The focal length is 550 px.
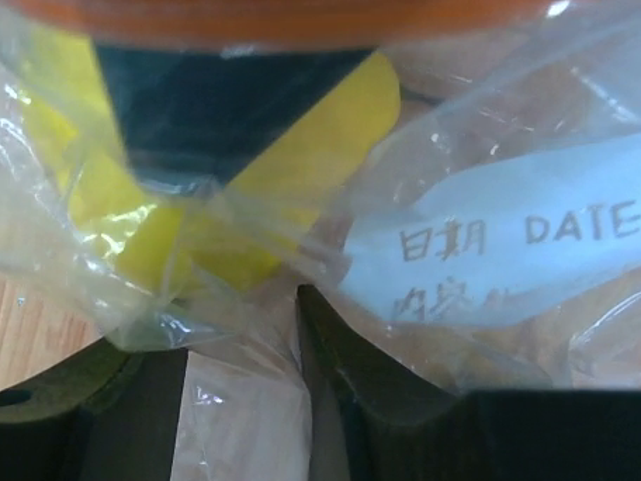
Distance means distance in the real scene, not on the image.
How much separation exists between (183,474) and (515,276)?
127 millimetres

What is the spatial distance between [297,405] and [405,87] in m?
0.11

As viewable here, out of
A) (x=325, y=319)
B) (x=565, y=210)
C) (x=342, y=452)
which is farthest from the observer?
(x=565, y=210)

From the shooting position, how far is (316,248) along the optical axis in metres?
0.16

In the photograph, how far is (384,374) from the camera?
88mm

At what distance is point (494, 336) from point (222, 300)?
9.3 cm

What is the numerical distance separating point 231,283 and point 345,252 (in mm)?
35

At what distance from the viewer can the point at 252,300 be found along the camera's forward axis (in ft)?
0.54

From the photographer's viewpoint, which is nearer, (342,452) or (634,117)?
(342,452)

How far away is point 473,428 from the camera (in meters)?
0.04

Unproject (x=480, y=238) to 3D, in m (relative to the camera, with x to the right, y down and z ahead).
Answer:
(0.048, -0.001, 0.171)

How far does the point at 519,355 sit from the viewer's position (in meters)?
0.19

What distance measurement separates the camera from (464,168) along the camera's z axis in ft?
0.56

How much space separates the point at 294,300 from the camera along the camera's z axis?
168 millimetres

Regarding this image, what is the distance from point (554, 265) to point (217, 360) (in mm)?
110

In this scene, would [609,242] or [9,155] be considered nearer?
[9,155]

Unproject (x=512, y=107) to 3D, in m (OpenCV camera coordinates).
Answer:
(0.058, -0.041, 0.171)

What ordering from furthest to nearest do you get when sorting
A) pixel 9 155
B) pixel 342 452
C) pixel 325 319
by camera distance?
pixel 9 155, pixel 325 319, pixel 342 452

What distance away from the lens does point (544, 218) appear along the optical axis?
0.17 m

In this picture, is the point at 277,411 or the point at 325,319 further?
the point at 277,411

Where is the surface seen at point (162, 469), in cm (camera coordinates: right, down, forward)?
(-3.1, 4.5, 10.7)

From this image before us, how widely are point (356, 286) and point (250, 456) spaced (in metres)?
0.07

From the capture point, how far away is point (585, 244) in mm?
178
